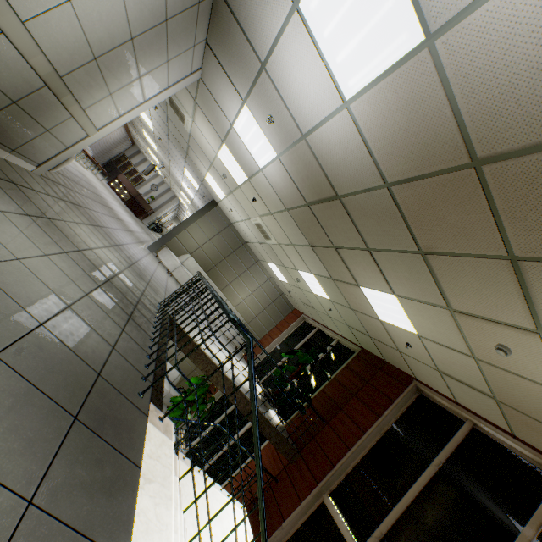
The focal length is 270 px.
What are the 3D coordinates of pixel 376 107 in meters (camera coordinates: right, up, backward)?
(1.02, 1.59, -2.63)

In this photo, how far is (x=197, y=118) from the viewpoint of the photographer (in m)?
6.64

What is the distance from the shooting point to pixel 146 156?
771 inches

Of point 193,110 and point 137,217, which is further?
point 137,217

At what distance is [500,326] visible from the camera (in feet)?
10.7

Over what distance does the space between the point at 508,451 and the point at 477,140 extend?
5488 millimetres

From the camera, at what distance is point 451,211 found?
2732mm

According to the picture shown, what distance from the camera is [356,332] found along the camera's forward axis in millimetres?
7898

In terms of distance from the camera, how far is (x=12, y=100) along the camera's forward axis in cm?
284

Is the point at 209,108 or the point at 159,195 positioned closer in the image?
the point at 209,108

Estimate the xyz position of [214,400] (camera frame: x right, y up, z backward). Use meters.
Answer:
(-2.12, -4.86, -10.20)

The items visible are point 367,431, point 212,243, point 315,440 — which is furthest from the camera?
point 212,243

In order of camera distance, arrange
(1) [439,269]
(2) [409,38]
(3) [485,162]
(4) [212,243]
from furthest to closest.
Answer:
(4) [212,243]
(1) [439,269]
(3) [485,162]
(2) [409,38]

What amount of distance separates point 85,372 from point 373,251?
13.0 ft

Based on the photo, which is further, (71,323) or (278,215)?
(278,215)

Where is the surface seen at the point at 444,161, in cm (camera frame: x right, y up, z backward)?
(157, 99, -245)

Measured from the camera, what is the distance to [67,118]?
367cm

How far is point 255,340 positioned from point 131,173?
63.2ft

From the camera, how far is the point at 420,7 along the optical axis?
188 cm

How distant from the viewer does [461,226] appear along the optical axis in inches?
108

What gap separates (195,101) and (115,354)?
587 cm

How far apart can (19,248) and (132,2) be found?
266 centimetres

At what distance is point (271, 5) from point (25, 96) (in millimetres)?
2774
